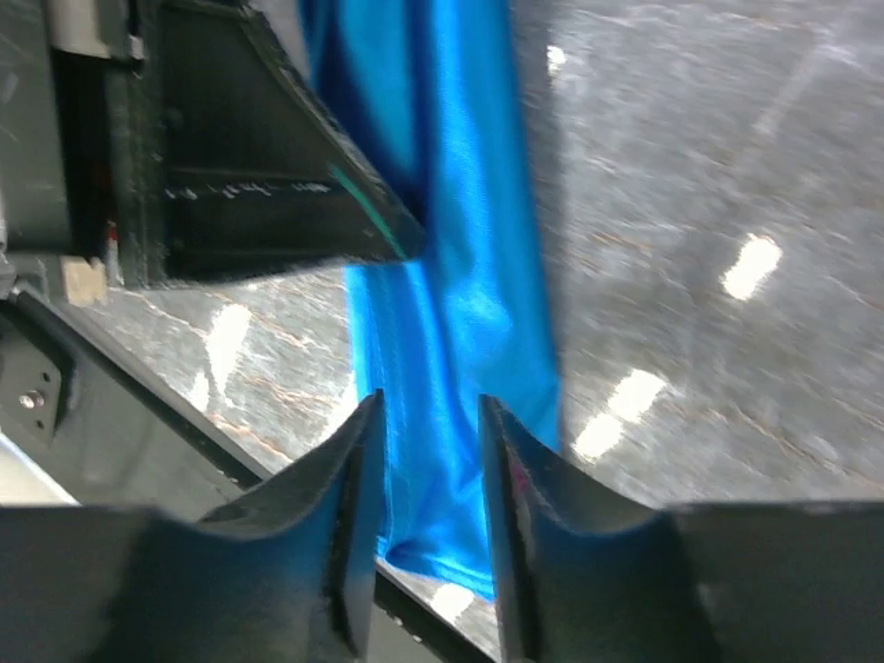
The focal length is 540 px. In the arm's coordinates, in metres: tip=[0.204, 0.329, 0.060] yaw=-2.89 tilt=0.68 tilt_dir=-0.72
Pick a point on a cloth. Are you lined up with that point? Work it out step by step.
Cloth: at (449, 325)
Going straight down, the gripper lands at: (482, 358)
Error right in the picture ≈ -0.012 m
Error up in the picture ≈ 0.010 m
Picture right, in the arm's axes = (cos(yaw), sin(yaw)) = (cos(-2.89), sin(-2.89)) = (-0.969, -0.249)
Picture up, in the arm's axes = (-sin(yaw), cos(yaw)) = (0.249, -0.969)
Move = error right × picture right + error up × picture up = -0.012 × (-0.969, -0.249) + 0.010 × (0.249, -0.969) = (0.014, -0.007) m
Goal = tip + move = (0.204, 0.329) + (0.014, -0.007) = (0.218, 0.322) m
Distance to move = √(0.014² + (-0.007)²) = 0.016 m
Lined up (within 0.02 m)? 0.016 < 0.02, so yes
